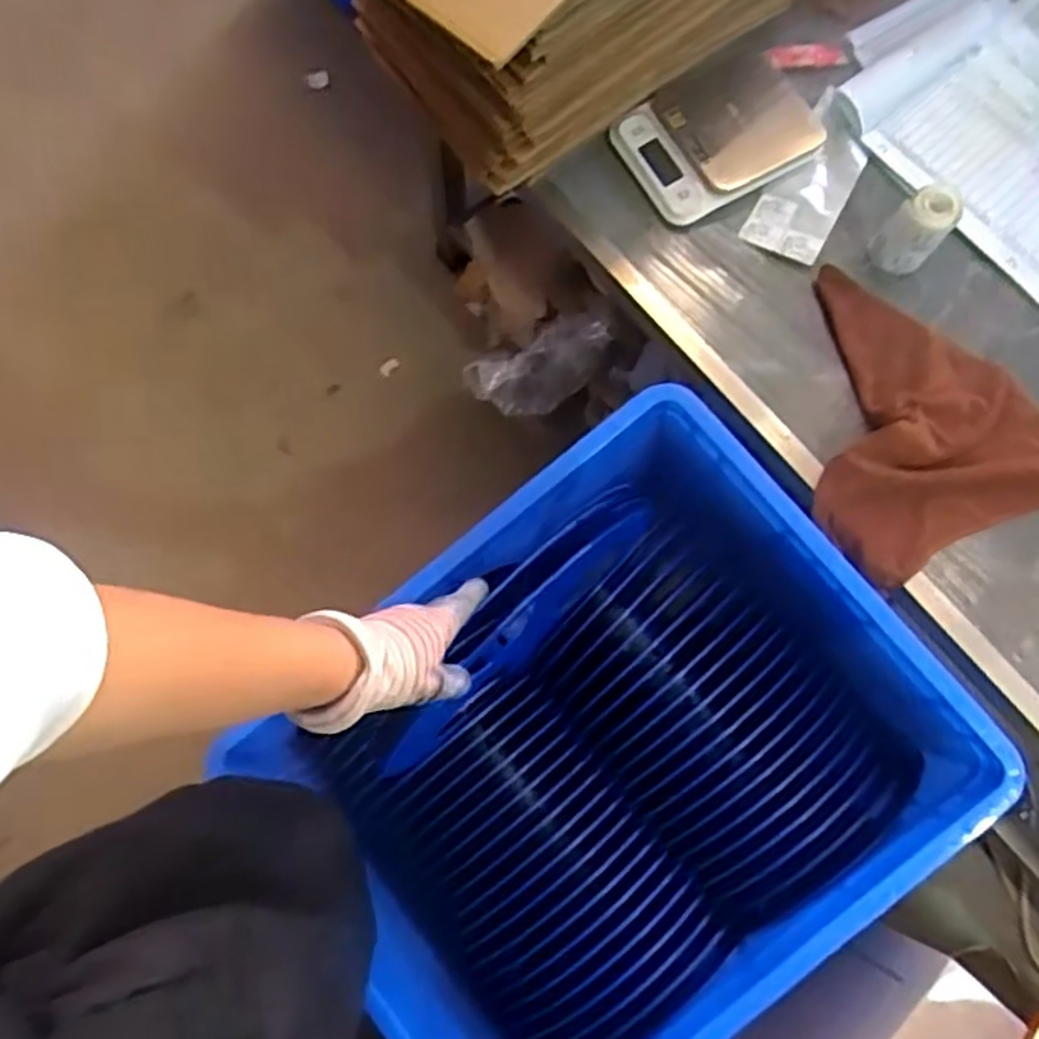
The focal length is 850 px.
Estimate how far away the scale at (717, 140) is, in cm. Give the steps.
Endpoints: (636, 183), (801, 94)
Real span ≈ 19.8 cm
Span in the image = √((801 − 636)² + (183 − 94)²) = 187 px
Distance from the camera = focal length × real span / span in the image = 850 × 19.8 / 187 = 90.0 cm
